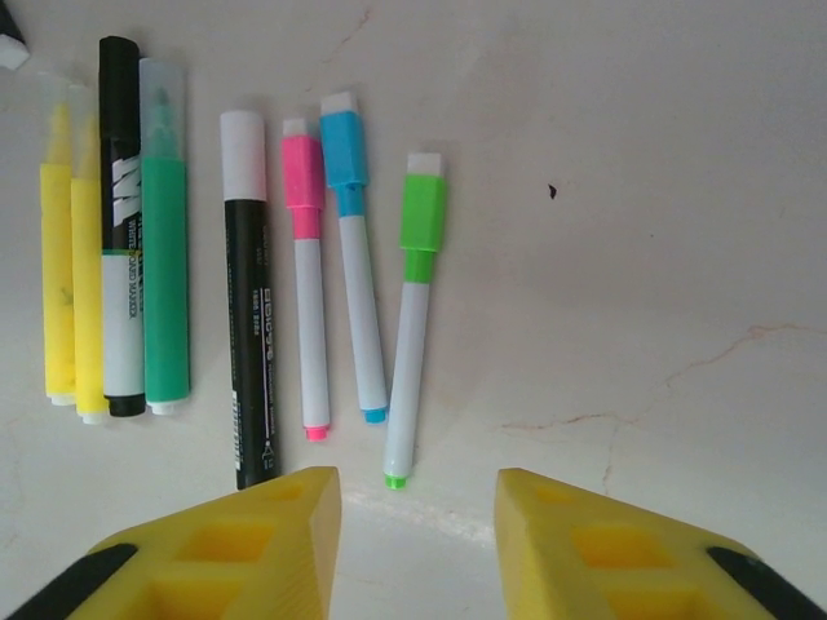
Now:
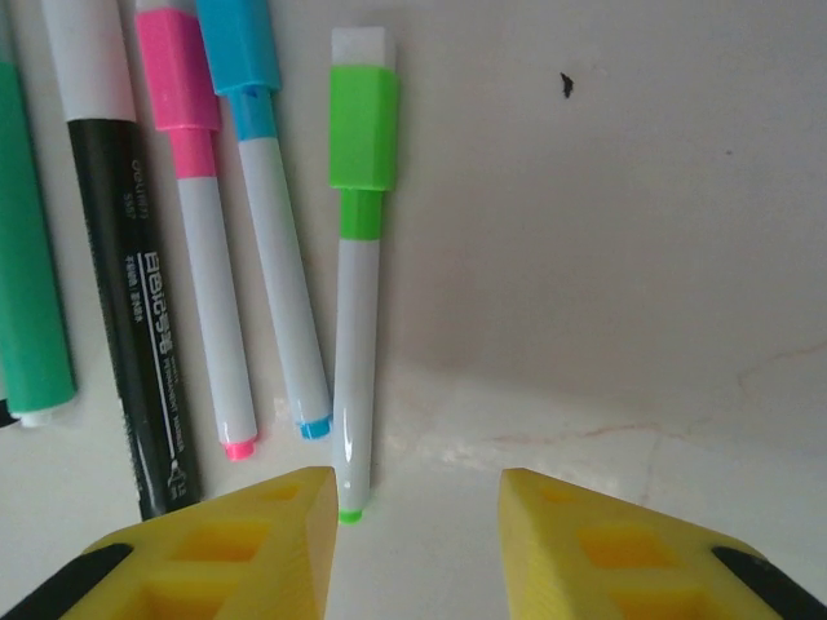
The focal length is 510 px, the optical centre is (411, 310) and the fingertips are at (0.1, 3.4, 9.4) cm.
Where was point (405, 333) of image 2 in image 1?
[443, 350]
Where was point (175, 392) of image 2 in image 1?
[273, 388]
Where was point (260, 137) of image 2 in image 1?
[354, 215]
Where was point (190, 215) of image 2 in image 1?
[300, 263]
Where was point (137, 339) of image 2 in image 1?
[252, 348]
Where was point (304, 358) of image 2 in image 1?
[372, 365]
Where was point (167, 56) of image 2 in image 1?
[299, 163]
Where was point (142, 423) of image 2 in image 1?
[249, 409]
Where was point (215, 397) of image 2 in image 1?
[303, 393]
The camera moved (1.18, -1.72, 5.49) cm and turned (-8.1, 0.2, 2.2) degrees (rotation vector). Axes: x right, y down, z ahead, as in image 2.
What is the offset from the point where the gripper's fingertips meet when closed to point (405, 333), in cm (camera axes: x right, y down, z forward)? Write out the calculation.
In image 1: (443, 350)
Lens distortion: small
Without the rotation = (443, 350) rotated by (8.1, -0.2, -2.2) degrees = (441, 277)
Disparity in y = 277 - 333 = -56 px
Pixels from centre = 277 - 310 = -33 px
Depth = (focal length × move down - pixels from centre × move ahead) / disparity = (510 × (-1.72) - (-33) × 5.49) / (-56) = (-877.2 - (-181.17)) / (-56) = -696.03 / (-56) = 12.4 cm
Right of the camera = (x - centre x) × depth / focal length = (405 - 411) × 12.4 / 510 = -0.1 cm
Down from the camera = (y - centre y) × depth / focal length = (333 - 310) × 12.4 / 510 = 0.6 cm
Offset = (right, down, depth) - fingertips = (-0.1, 0.6, 12.4) - (0.1, 3.4, 9.4) = (-0.2, -2.8, 3.0) cm
Would the fingertips close on that exact spot? no
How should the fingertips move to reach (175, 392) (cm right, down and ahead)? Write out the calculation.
In image 1: (273, 388)
Lens distortion: small
Without the rotation = (273, 388) rotated by (8.1, -0.2, -2.2) degrees = (274, 321)
Disparity in x = 274 - 175 = 99 px
Pixels from centre = 274 - 411 = -137 px
Depth = (focal length × move right - pixels from centre × move ahead) / disparity = (510 × 1.18 - (-137) × 5.49) / 99 = (601.8 - (-752.13)) / 99 = 1353.93 / 99 = 13.7 cm
Right of the camera = (x - centre x) × depth / focal length = (175 - 411) × 13.7 / 510 = -6.3 cm
Down from the camera = (y - centre y) × depth / focal length = (392 - 310) × 13.7 / 510 = 2.2 cm
Offset = (right, down, depth) - fingertips = (-6.3, 2.2, 13.7) - (0.1, 3.4, 9.4) = (-6.4, -1.2, 4.3) cm
Would the fingertips close on that exact spot? no
